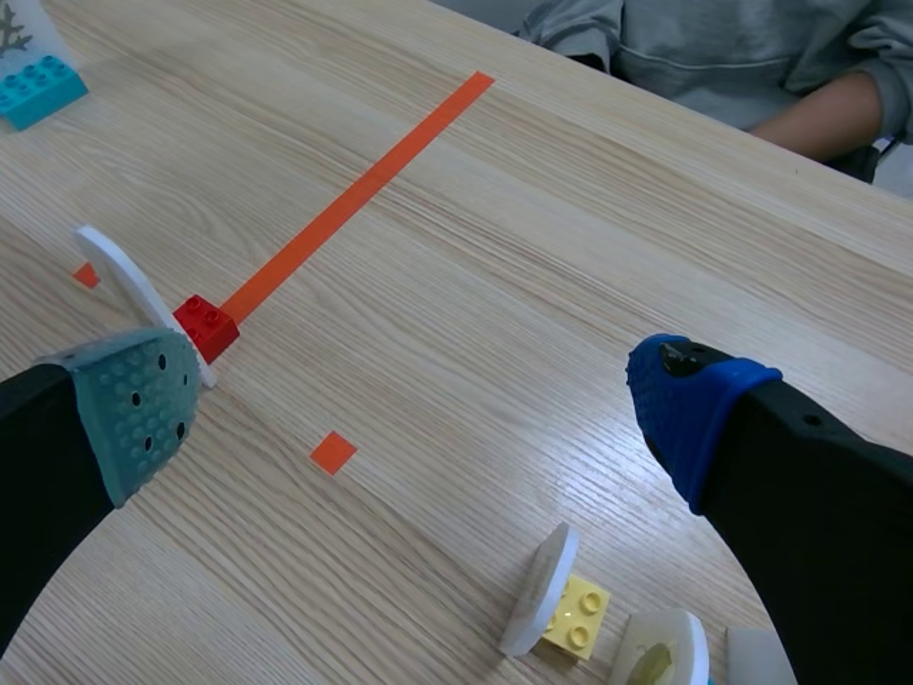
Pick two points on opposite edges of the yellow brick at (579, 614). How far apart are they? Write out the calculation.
Actual size ≈ 3.3 cm
Edge pixels: (564, 652), (593, 583)
Size in pixels = √((593 − 564)² + (652 − 583)²) = 75 px
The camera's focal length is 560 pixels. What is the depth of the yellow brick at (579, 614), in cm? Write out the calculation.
Depth = focal length × actual size / size in pixels = 560 × 3.3 / 75 = 24.6 cm
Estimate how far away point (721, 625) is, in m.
0.278
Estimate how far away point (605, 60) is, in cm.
63.1
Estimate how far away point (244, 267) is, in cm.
37.8
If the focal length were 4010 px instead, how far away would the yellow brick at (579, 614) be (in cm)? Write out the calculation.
Depth = focal length × actual size / size in pixels = 4010 × 3.3 / 75 = 176.4 cm
